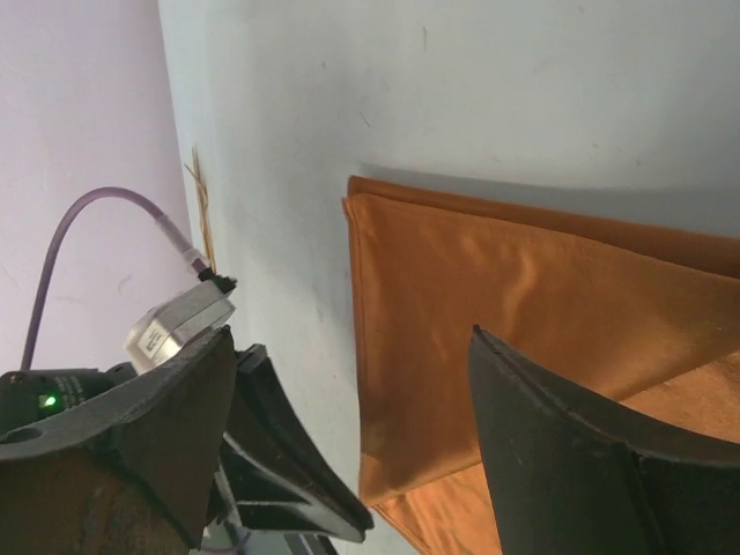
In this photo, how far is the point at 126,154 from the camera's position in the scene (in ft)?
2.62

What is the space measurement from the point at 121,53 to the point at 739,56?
83.0cm

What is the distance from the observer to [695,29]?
13.5cm

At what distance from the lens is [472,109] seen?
21.2 centimetres

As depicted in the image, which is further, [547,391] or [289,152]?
[289,152]

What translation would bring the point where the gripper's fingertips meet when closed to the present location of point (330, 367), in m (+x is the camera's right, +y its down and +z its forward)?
(-0.027, 0.057, 0.262)

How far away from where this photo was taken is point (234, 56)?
17.93 inches

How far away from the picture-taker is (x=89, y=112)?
75.1 cm

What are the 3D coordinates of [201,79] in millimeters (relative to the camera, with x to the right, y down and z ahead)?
(-194, -228, 565)

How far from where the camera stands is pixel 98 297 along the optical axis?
0.86m

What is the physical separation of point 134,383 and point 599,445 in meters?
0.08

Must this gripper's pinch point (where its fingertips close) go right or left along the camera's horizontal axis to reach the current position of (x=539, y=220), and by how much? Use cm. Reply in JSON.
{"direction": "right", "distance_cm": 7.0}

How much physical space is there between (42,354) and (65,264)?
0.556 feet

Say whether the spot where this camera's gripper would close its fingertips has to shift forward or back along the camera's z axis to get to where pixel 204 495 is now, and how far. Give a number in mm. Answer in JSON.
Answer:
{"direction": "back", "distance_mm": 32}

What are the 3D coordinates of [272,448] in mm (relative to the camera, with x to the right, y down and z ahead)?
(-58, 100, 292)

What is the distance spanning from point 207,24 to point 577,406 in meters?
0.54

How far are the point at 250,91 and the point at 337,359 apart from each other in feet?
0.81

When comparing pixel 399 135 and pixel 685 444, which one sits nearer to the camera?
pixel 685 444

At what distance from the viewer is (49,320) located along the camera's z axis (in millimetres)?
827

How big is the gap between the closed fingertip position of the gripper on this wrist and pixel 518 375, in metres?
0.06

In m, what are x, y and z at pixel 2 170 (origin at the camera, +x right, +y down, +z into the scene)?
(-0.546, -0.159, 0.718)

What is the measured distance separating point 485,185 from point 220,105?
1.323ft

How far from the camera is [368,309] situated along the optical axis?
1.041ft

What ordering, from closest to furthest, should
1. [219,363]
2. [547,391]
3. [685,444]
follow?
[685,444] → [547,391] → [219,363]

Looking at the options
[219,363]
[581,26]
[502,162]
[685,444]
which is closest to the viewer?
[685,444]

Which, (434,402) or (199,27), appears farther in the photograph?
(199,27)

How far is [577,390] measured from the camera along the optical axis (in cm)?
9.8
